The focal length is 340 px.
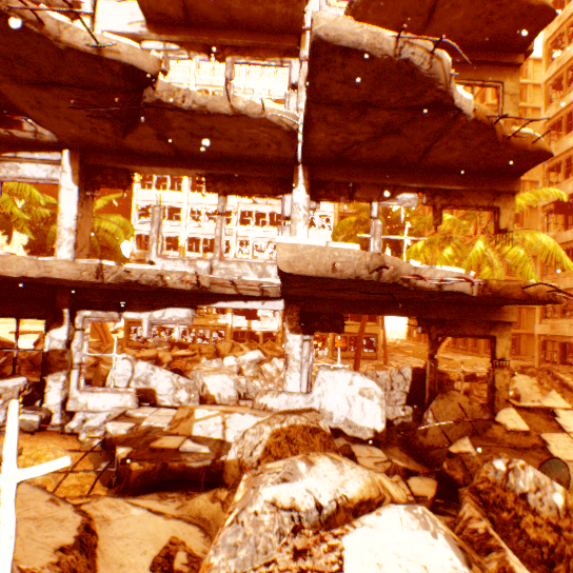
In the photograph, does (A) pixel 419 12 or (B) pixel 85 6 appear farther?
(B) pixel 85 6

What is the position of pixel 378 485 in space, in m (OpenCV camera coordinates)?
(0.82, 1.76, 2.84)

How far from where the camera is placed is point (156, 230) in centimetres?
775

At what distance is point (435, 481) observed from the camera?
4544mm

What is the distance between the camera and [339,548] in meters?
1.93

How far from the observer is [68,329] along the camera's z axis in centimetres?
738

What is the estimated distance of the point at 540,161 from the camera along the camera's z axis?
22.5ft

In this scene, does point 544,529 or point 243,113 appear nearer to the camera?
point 544,529

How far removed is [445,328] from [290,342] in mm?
3570

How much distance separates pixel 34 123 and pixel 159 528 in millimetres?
8076

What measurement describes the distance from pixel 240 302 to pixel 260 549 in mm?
5646

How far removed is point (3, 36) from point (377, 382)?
7.93 m

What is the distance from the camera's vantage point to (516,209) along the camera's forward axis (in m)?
12.1

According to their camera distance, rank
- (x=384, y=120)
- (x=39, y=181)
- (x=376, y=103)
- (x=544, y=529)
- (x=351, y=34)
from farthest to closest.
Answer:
(x=39, y=181) > (x=384, y=120) > (x=376, y=103) > (x=351, y=34) > (x=544, y=529)

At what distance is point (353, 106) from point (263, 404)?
5.97 m

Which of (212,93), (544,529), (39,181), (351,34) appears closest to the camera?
(544,529)

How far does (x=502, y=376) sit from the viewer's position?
738 cm

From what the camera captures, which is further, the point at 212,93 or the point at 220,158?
the point at 212,93

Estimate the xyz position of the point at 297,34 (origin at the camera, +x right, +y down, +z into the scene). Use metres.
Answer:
(0.27, -5.66, 7.96)

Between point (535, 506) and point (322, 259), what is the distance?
2.84 meters

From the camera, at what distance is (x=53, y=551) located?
7.73 feet

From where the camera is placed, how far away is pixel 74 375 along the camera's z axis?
747cm

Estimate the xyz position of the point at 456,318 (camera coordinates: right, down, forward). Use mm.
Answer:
(3833, 739, 7376)
